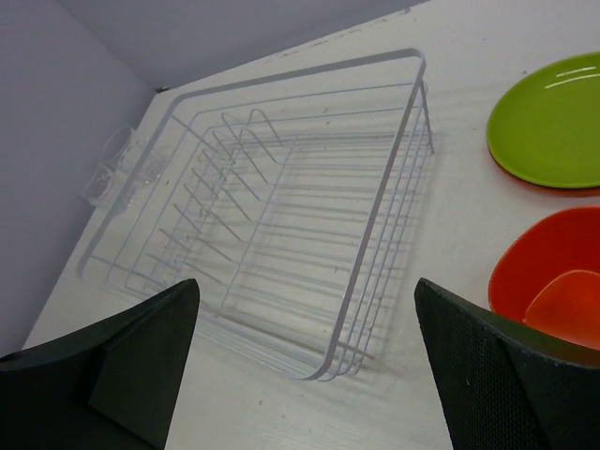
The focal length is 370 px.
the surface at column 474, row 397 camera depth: 9 centimeters
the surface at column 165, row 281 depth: 55 centimeters
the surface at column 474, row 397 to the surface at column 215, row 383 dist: 38 centimeters
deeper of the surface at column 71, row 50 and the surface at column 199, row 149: the surface at column 71, row 50
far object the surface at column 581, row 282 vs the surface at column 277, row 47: the surface at column 277, row 47
